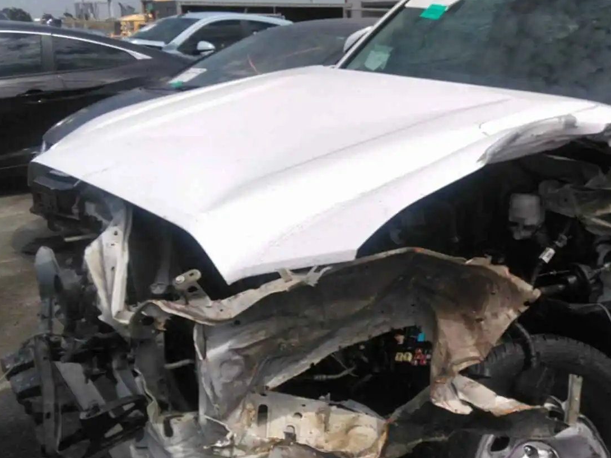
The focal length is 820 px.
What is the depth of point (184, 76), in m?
6.81
